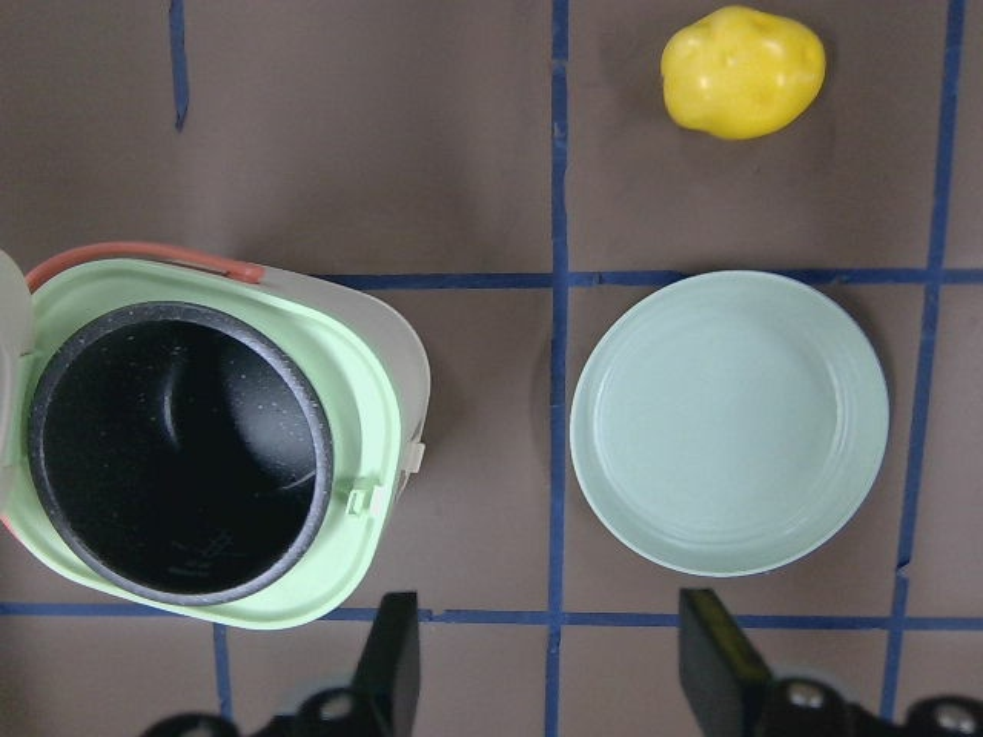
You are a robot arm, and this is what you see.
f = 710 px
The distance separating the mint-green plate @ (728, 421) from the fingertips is 343 millimeters.
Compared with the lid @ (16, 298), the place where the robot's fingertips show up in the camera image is lower.
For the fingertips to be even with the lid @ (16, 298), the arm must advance 152 millimeters.
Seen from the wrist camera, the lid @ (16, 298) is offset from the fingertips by 218 millimeters left.
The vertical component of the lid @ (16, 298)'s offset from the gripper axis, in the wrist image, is 75 millimeters up.
